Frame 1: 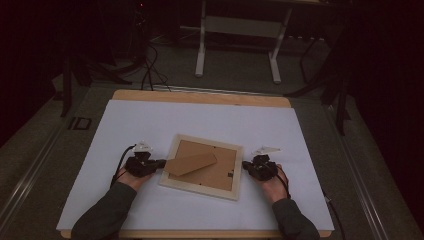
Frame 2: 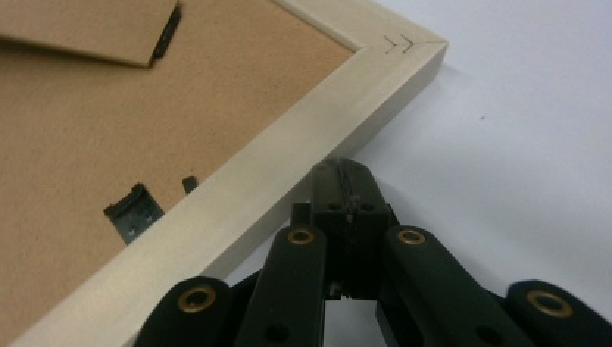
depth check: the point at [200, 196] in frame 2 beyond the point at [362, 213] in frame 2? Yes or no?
Yes

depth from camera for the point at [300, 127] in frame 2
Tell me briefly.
Its depth is about 0.110 m.

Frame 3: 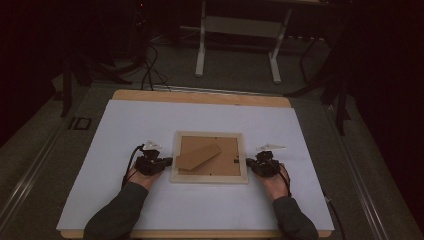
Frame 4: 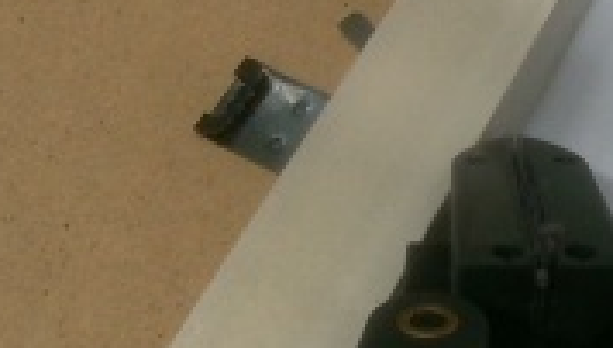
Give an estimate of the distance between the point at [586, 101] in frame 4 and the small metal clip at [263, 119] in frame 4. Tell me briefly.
roughly 0.055 m

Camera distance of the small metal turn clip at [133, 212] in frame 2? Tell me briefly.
The depth is 0.112 m.

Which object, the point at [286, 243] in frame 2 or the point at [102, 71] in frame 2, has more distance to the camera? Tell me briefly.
I'd go with the point at [102, 71] in frame 2.

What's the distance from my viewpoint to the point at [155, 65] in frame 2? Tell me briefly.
Roughly 0.168 m.

